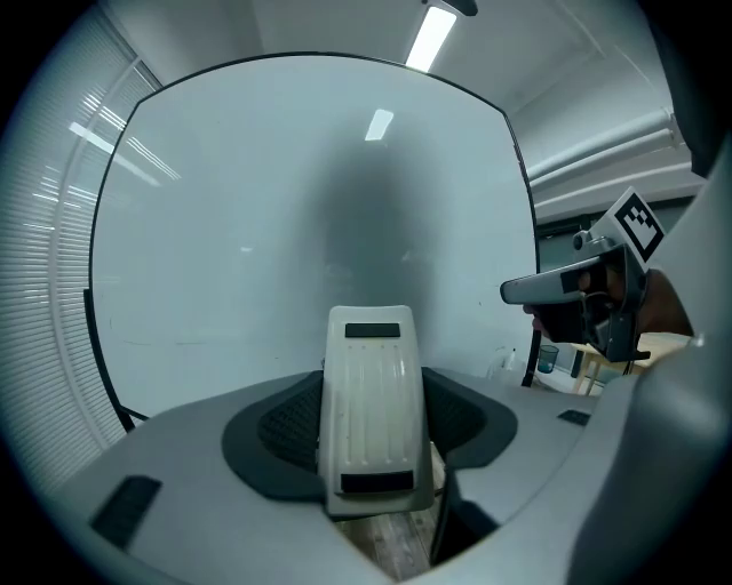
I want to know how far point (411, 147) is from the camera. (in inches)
10.6 inches.
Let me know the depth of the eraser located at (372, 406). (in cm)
7.1 centimetres.
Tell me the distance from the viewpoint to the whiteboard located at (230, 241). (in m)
0.216 metres.
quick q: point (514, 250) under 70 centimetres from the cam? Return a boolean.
True
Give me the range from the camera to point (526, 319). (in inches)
14.6 inches.
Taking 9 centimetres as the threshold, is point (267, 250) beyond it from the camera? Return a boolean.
True
